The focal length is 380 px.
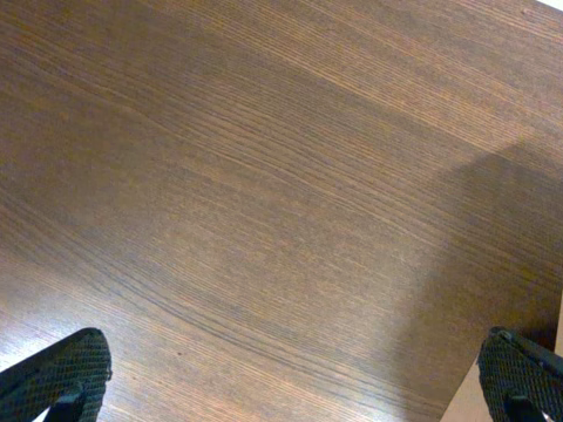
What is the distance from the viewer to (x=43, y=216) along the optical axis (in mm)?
377

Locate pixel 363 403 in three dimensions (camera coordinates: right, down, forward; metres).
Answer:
(0.078, 0.185, 0.359)

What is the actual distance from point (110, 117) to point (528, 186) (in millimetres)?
406

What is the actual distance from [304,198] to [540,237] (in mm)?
229

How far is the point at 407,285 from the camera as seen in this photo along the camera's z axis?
357 mm

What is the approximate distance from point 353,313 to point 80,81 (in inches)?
13.59

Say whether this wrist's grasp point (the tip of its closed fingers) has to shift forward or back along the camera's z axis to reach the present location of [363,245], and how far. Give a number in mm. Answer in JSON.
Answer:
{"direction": "forward", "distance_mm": 264}

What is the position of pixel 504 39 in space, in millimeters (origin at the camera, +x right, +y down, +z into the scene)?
(215, -165, 353)

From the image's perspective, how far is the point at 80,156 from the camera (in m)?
0.375

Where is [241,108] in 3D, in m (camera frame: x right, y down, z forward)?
(-0.038, -0.098, 0.366)

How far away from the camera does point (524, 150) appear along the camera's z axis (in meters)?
0.352

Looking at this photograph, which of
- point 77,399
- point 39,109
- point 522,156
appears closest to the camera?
point 77,399

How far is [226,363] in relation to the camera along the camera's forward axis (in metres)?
0.367

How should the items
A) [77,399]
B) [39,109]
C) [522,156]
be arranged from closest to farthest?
[77,399], [522,156], [39,109]

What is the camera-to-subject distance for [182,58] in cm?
37.0

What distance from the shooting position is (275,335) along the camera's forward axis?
364 mm

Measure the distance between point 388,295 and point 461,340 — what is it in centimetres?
8.2

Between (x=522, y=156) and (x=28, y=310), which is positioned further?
(x=28, y=310)

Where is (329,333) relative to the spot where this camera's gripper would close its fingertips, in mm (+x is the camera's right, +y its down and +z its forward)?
(42, 83, 266)

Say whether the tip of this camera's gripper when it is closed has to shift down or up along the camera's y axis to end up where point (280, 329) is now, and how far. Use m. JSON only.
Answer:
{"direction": "down", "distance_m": 0.080}

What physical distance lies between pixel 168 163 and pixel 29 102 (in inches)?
5.85

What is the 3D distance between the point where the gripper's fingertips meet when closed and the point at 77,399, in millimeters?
50

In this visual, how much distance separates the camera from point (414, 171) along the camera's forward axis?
1.172 feet

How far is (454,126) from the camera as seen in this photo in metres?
0.355

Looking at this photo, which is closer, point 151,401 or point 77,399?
point 77,399

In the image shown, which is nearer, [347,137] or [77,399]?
[77,399]

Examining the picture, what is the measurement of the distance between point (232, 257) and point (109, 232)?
0.121 m
